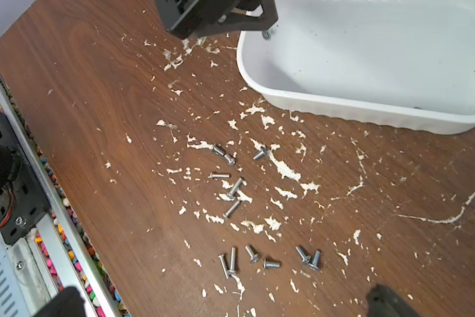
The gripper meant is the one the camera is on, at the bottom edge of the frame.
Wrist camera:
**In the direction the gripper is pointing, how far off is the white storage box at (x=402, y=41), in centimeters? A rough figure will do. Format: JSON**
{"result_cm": 29}

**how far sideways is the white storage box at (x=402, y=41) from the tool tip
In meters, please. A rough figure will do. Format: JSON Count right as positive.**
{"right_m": 0.19}

